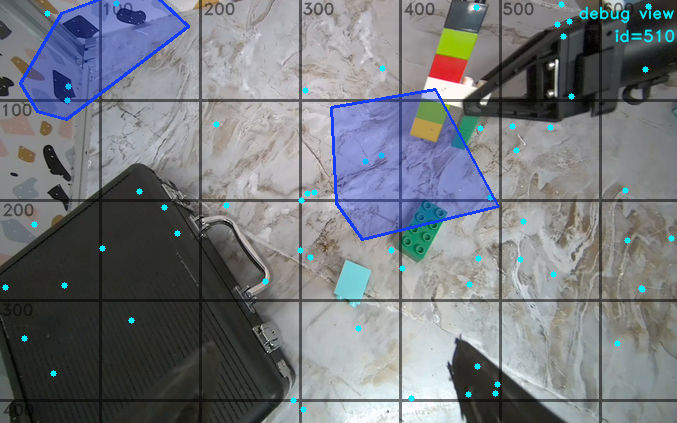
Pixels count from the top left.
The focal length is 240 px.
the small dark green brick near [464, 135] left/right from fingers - Right 14.9cm.
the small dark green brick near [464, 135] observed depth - 27.3cm.
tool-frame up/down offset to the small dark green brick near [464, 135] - Up 4.6cm.
